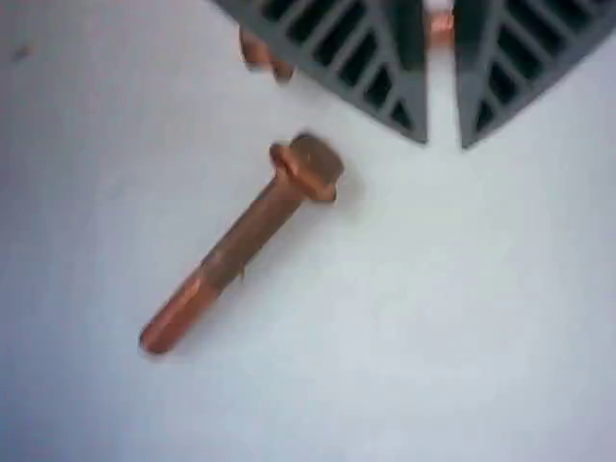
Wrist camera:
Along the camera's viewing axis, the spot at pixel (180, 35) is 250mm out.
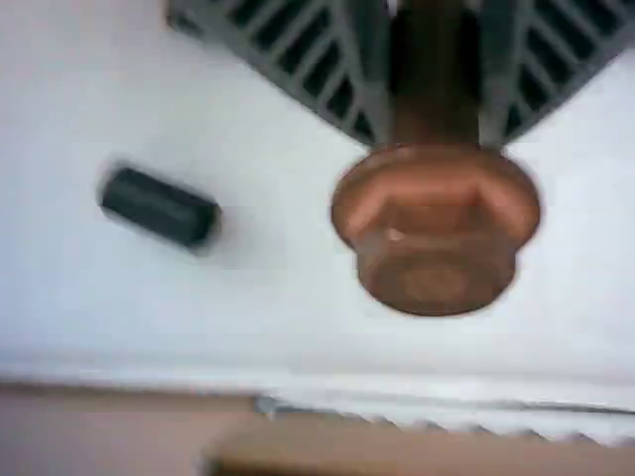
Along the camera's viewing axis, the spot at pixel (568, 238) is 311mm out.
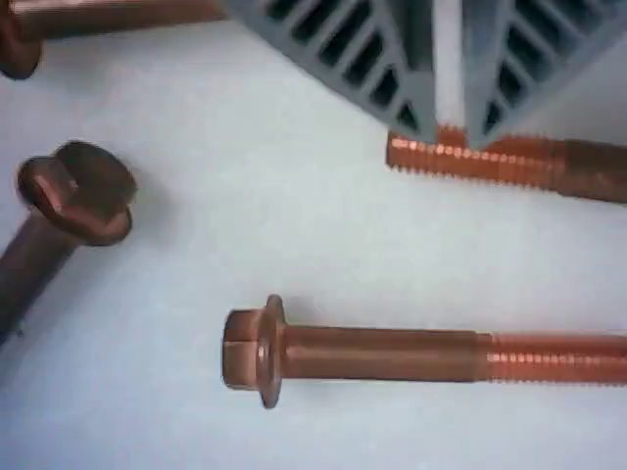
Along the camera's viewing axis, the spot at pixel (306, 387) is 156mm out.
